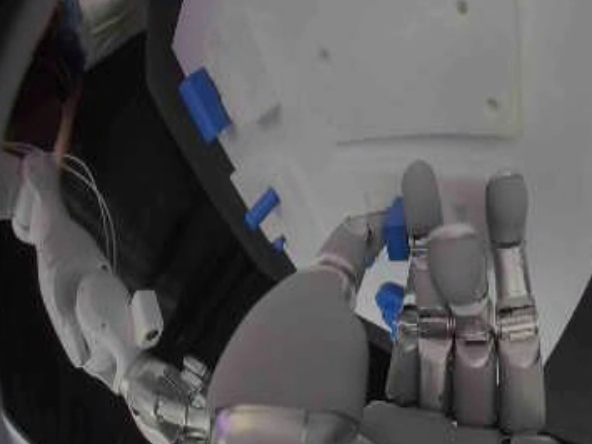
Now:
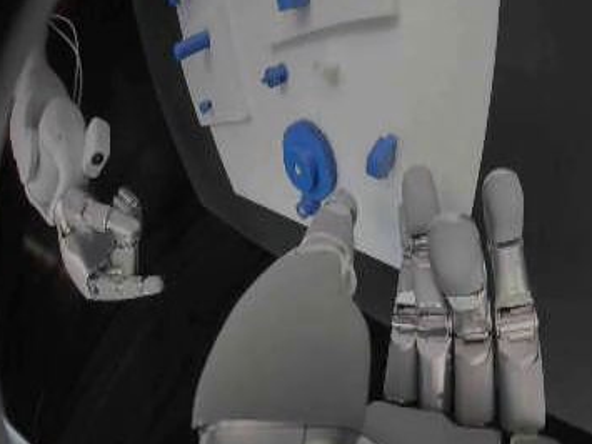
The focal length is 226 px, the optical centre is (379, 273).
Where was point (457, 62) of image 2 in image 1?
[549, 297]
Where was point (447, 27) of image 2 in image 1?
[546, 276]
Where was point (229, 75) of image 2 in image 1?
[305, 229]
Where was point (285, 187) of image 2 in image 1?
[372, 307]
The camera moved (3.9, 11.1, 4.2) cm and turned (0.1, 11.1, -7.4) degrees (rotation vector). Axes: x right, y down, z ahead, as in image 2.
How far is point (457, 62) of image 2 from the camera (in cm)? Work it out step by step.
Match in image 1: (549, 297)
Lens distortion: too large to triangulate
Depth: about 9.3 cm
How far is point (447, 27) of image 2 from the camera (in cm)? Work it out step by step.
Match in image 1: (546, 276)
Lens distortion: too large to triangulate
Depth: about 8.5 cm
